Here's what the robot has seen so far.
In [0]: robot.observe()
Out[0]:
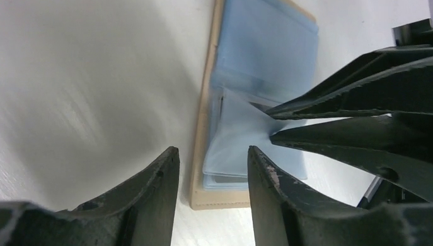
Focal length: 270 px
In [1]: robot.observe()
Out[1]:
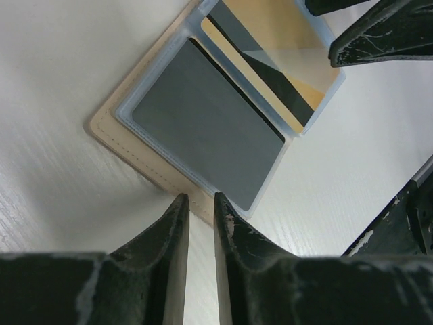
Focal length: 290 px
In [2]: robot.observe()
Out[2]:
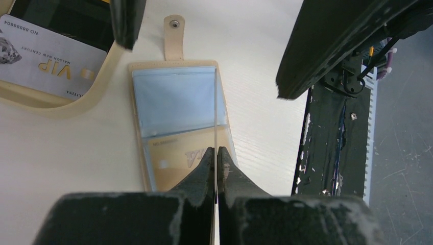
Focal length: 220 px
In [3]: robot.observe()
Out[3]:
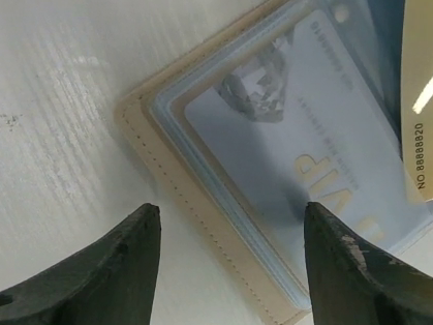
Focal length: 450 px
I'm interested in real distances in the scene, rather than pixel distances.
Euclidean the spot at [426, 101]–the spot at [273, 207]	6 cm
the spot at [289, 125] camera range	14 cm
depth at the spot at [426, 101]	14 cm
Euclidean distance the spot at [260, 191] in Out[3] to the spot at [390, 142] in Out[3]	5 cm
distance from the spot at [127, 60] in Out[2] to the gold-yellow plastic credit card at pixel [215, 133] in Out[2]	12 cm
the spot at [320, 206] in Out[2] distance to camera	3 cm
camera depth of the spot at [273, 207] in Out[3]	15 cm
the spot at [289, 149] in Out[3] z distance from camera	14 cm
